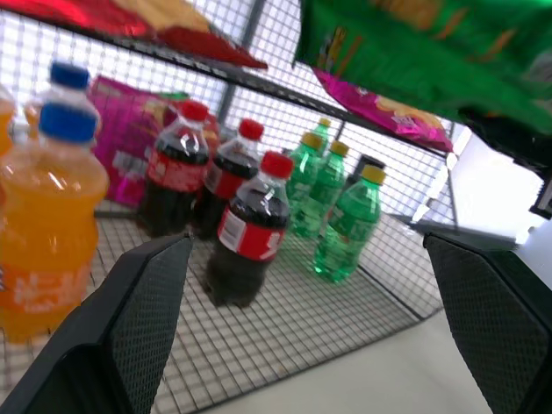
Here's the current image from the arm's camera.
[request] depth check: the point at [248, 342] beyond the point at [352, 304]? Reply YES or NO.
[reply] NO.
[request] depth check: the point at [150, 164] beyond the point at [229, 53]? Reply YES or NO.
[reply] YES.
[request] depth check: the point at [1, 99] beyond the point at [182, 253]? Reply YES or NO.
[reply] YES.
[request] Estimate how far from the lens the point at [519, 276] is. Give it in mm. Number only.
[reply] 70
